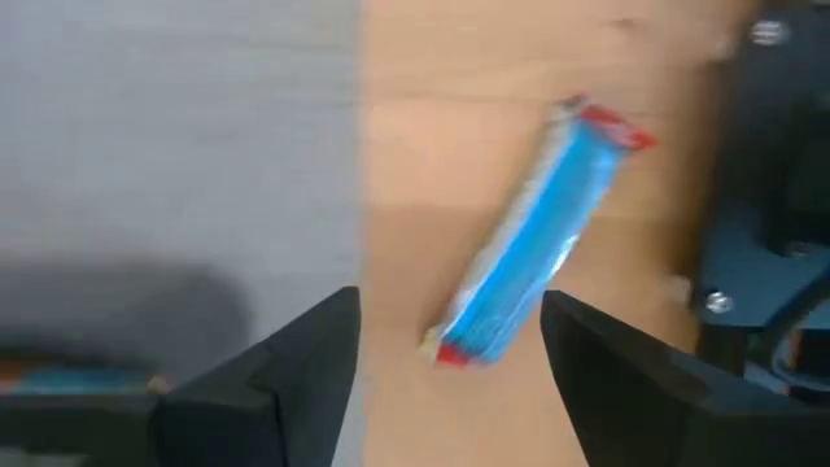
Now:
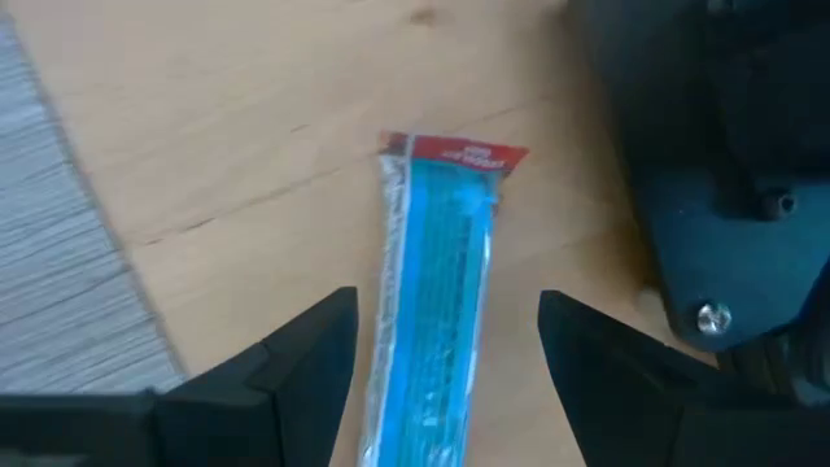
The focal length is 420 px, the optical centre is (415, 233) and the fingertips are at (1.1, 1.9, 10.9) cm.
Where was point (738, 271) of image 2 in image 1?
[746, 281]
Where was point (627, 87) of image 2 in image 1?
[742, 130]
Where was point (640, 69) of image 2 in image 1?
[756, 123]
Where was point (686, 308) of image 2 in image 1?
[704, 289]
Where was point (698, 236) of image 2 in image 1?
[734, 248]
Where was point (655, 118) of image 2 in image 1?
[749, 159]
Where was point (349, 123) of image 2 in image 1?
[546, 74]
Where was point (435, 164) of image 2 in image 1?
[594, 126]
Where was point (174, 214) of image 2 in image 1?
[407, 81]
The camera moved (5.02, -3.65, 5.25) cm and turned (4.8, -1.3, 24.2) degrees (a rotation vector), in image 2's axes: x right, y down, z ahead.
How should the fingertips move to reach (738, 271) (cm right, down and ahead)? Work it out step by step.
Same point in image 1: (746, 281)
Lens distortion: small
With the camera's turn undone = (746, 281) rotated by (-4.8, 1.3, -24.2) degrees = (759, 172)
Parallax in y = 172 - 271 = -99 px
Pixels from centre = 172 - 233 = -61 px
Depth = (focal length · move down - pixels from centre · move ahead) / parallax = (420 · (-3.65) - (-61) · 5.25) / (-99) = (-1533 - (-320.25)) / (-99) = -1212.75 / (-99) = 12.2 cm
Right of the camera = (x - centre x) · depth / focal length = (738 - 415) · 12.2 / 420 = 9.4 cm
Down from the camera = (y - centre y) · depth / focal length = (271 - 233) · 12.2 / 420 = 1.1 cm
Offset = (right, down, depth) - fingertips = (9.4, 1.1, 12.2) - (1.1, 1.9, 10.9) = (8.3, -0.8, 1.3) cm
Is that point where the fingertips would close? no
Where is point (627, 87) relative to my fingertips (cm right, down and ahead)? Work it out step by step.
Same point in image 1: (742, 130)
Lens distortion: too large to triangulate
Depth ≈ 11.3 cm
Right of the camera = (x - centre x) · depth / focal length = (627 - 415) · 11.3 / 420 = 5.7 cm
Down from the camera = (y - centre y) · depth / focal length = (87 - 233) · 11.3 / 420 = -3.9 cm
Offset = (right, down, depth) - fingertips = (5.7, -3.9, 11.3) - (1.1, 1.9, 10.9) = (4.6, -5.8, 0.4) cm
Is that point where the fingertips would close? no
